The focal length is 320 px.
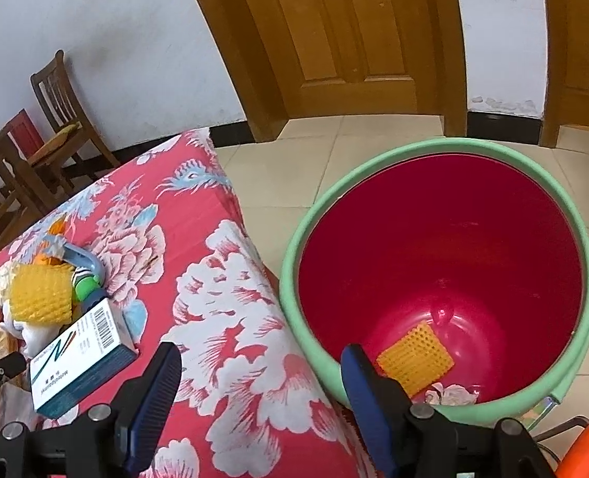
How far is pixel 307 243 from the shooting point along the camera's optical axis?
0.263 metres

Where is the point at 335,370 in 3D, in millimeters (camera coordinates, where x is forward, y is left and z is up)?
(167, -24, -72)

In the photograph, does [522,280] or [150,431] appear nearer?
[150,431]

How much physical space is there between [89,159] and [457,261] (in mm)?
2279

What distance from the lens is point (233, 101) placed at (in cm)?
140.9

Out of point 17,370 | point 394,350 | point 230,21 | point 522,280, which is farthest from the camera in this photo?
point 230,21

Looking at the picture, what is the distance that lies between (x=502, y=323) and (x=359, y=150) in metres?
1.053

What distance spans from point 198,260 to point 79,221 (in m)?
0.233

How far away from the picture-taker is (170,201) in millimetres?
301

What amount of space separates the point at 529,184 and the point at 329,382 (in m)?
0.232

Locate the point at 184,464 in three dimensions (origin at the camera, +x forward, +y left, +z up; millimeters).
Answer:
(126, 53, -113)

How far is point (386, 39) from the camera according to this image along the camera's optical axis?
3.824 feet

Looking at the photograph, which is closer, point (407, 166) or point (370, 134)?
point (407, 166)

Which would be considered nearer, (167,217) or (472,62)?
(167,217)

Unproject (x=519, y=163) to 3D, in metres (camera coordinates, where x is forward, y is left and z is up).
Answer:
(0.222, -0.195, 0.068)

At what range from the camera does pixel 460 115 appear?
1.111 m

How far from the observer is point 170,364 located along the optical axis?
9.7 centimetres

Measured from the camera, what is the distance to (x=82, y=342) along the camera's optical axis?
0.172 m

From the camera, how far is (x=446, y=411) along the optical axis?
0.132 meters

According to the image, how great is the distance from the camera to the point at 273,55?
136.6 cm

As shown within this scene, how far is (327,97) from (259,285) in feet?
4.829

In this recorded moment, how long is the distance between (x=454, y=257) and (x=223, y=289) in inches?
11.09

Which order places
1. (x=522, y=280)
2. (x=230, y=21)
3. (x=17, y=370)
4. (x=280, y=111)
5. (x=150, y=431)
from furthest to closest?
(x=280, y=111) > (x=230, y=21) > (x=522, y=280) > (x=17, y=370) > (x=150, y=431)
